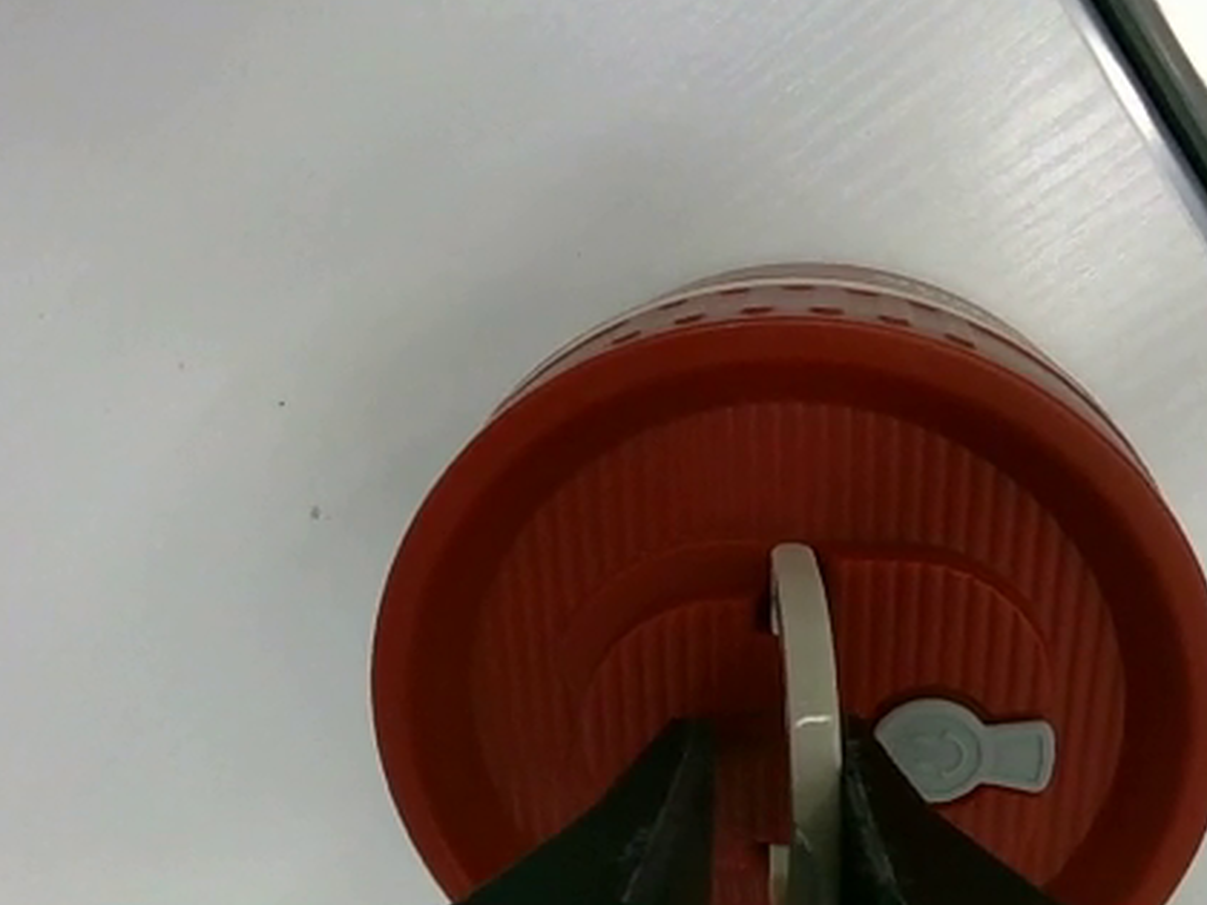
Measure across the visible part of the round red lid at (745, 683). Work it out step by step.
Real span ≈ 10.6 cm
Edges: (409, 832), (1159, 502)
Apparent span = √((1159 - 409)² + (832 - 502)²) = 819 px
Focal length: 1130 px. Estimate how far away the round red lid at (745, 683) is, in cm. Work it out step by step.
Depth = focal length × real span / apparent span = 1130 × 10.6 / 819 = 14.6 cm
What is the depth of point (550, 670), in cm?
15.0
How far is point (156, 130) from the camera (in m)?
0.186
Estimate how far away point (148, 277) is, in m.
0.196
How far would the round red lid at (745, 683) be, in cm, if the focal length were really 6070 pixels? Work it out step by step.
Depth = focal length × real span / apparent span = 6070 × 10.6 / 819 = 78.6 cm
